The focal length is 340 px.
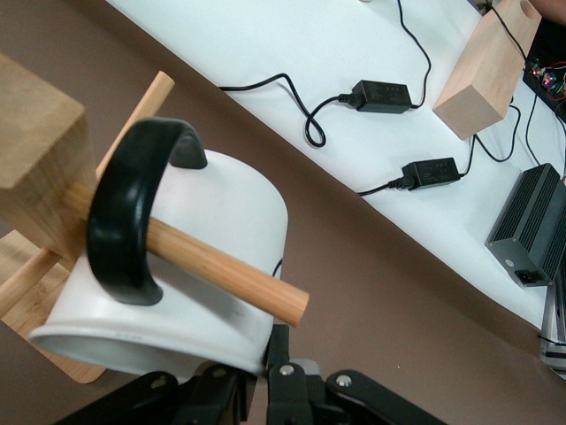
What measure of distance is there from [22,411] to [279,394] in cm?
34.9

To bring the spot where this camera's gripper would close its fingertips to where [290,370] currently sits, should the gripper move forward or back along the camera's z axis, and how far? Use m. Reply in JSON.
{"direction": "back", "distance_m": 0.047}

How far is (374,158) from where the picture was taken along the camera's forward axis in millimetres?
597

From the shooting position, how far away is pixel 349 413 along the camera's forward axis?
0.332 ft

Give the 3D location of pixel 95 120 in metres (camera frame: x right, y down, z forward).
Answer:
(-0.229, -0.115, 0.410)

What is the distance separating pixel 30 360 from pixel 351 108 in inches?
22.18

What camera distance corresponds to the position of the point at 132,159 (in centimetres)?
9.2

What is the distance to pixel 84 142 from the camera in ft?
0.301

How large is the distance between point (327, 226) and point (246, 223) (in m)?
0.376

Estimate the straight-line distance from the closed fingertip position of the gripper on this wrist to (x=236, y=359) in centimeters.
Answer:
5.0

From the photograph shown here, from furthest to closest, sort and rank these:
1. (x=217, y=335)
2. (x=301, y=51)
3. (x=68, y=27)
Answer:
(x=301, y=51) > (x=68, y=27) > (x=217, y=335)

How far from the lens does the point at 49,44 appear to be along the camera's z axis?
41.2cm

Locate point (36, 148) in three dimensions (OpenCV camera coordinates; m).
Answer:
(-0.056, -0.015, 0.076)

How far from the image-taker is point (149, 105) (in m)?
0.182

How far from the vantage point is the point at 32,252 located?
0.344 meters

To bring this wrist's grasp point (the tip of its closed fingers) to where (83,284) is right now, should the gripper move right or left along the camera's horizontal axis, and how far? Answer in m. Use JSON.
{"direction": "left", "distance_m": 0.057}

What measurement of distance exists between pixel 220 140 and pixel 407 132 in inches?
14.63

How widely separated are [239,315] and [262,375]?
24 millimetres

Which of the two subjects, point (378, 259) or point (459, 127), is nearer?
point (378, 259)

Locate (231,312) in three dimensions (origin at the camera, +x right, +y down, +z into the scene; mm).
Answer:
(-19, 34, 121)

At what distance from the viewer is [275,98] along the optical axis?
542mm

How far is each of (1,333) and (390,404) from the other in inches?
15.00

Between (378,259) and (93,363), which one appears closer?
(93,363)

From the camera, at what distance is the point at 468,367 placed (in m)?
0.552

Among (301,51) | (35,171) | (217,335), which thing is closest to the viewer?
(35,171)

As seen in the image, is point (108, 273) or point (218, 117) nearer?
point (108, 273)

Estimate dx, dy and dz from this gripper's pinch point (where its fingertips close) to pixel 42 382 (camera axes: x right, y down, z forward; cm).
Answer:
(-22.4, 9.7, 16.3)
